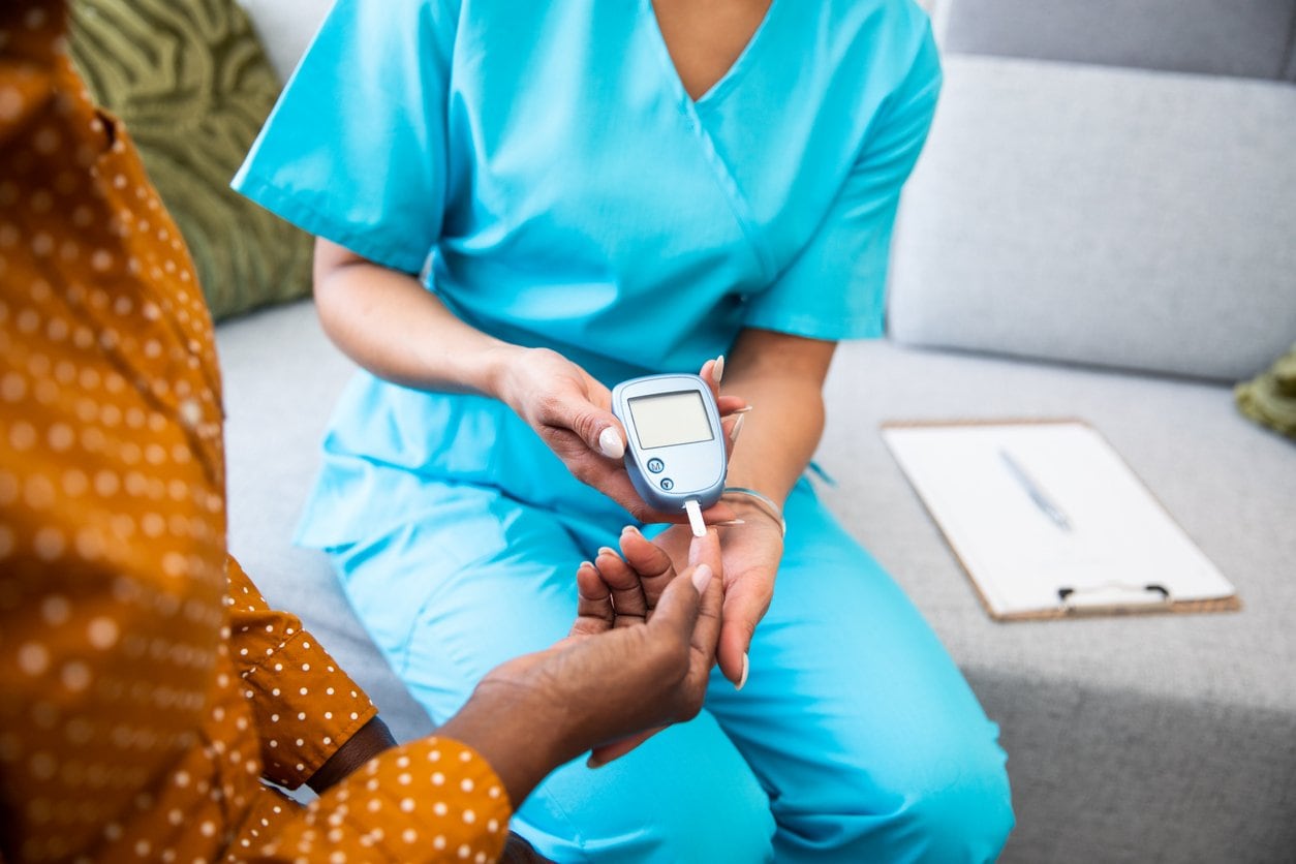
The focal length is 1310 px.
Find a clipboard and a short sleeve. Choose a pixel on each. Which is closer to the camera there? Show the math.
Clipboard: at (1052, 520), depth: about 116.0 cm
Short sleeve: at (857, 225), depth: about 102.3 cm
Depths: 102.3 < 116.0
Closer: short sleeve
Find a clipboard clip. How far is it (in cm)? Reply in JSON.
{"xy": [1113, 596], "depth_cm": 108.6}
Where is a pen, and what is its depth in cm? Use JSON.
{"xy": [1035, 491], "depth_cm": 118.8}
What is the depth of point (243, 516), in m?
1.091
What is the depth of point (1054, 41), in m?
1.322
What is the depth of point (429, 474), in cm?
101.1
